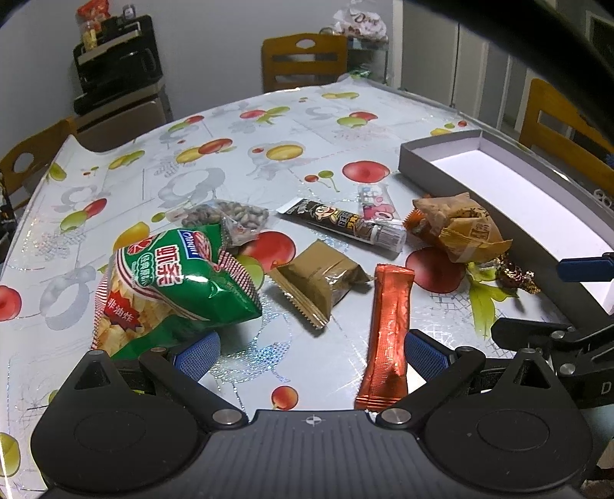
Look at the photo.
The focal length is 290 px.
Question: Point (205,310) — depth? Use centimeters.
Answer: Point (205,310) sits about 17.0 centimeters away.

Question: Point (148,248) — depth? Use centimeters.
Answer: Point (148,248) sits about 17.6 centimeters away.

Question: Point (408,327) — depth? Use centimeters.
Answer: Point (408,327) sits about 19.3 centimeters away.

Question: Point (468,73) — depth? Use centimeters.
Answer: Point (468,73) sits about 178.8 centimeters away.

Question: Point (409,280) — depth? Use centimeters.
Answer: Point (409,280) sits about 22.2 centimeters away.

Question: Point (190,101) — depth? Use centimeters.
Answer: Point (190,101) sits about 121.2 centimeters away.

